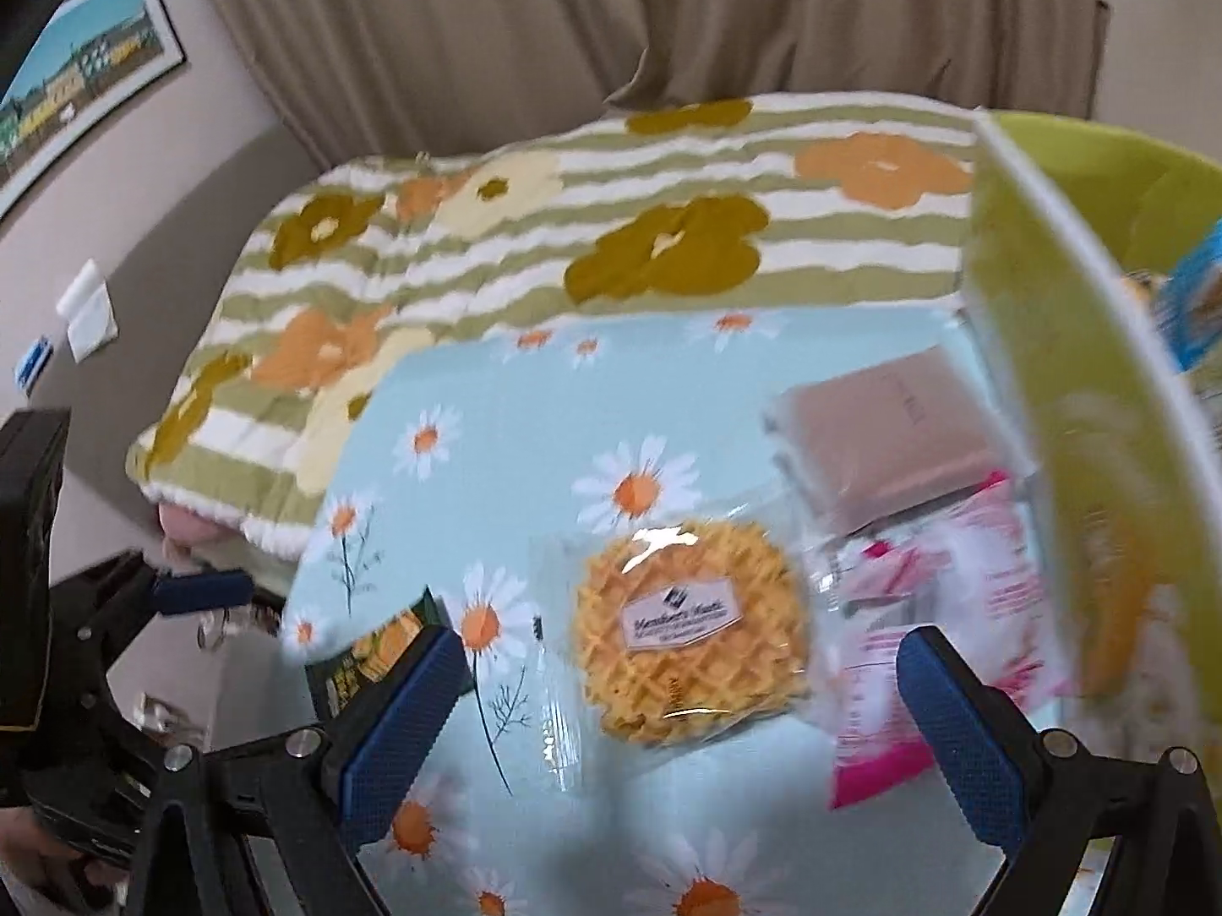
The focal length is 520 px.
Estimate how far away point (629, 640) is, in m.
0.179
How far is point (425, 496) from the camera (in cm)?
26.8
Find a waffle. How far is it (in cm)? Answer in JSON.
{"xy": [690, 631], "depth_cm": 17.5}
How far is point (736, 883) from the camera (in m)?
0.147
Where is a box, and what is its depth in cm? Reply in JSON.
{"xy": [1091, 433], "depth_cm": 12.7}
